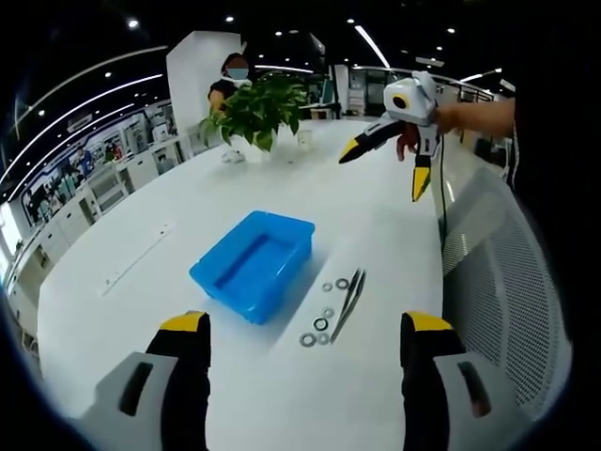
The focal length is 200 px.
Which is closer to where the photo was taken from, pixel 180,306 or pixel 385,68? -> pixel 180,306
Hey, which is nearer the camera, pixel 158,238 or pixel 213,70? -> pixel 158,238
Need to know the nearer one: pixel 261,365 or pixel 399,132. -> pixel 261,365
